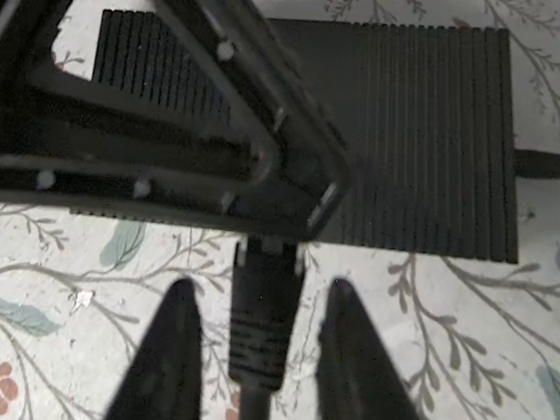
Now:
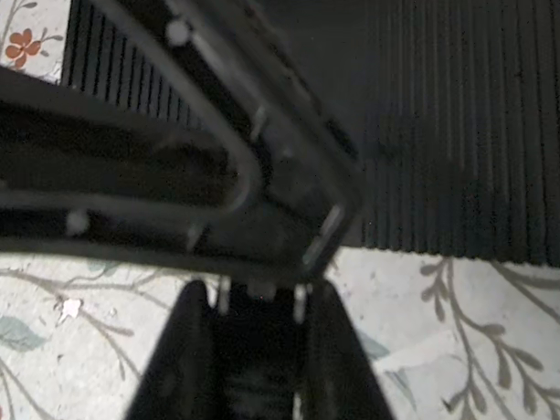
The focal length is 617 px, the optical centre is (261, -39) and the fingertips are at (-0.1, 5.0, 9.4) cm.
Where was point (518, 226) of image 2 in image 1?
[468, 229]
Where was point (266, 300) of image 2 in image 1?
[274, 255]
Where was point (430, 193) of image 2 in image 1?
[399, 199]
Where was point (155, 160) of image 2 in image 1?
[198, 145]
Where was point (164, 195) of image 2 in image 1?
[206, 171]
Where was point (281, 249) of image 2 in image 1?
[291, 214]
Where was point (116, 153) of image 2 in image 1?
[165, 140]
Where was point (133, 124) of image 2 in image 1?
[175, 120]
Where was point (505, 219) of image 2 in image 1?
[458, 222]
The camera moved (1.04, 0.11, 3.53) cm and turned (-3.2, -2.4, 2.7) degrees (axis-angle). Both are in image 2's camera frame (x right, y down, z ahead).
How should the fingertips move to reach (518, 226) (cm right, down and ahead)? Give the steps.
Same point in image 1: (468, 229)
Lens distortion: small, but non-square pixels can throw off triangulation
Depth by eye ≈ 14.5 cm
Right of the camera ≈ 6.1 cm
Down from the camera ≈ 5.9 cm
From the fingertips = (right, down, depth) − fingertips = (6.1, 5.9, 14.5) − (-0.1, 5.0, 9.4) = (6.2, 0.9, 5.1) cm
If I closed now, would that point be between the fingertips? no
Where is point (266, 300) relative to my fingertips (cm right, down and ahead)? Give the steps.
Same point in image 1: (274, 255)
Lens distortion: small
Without the rotation = (274, 255) rotated by (3.2, 2.4, -2.7) degrees = (312, 213)
Disparity in y = 213 − 300 = -87 px
Pixels from centre = 213 − (-39) = 252 px
Depth = (focal length × move down − pixels from centre × move ahead) / disparity = (617 × 0.11 − 252 × 3.53) / (-87) = (67.87 − 889.56) / (-87) = -821.69 / (-87) = 9.4 cm
Right of the camera ≈ 0.1 cm
Down from the camera ≈ 4.9 cm
From the fingertips = (right, down, depth) − fingertips = (0.1, 4.9, 9.4) − (-0.1, 5.0, 9.4) = (0.2, -0.1, 0.0) cm
If I closed now, would that point be between the fingertips? yes
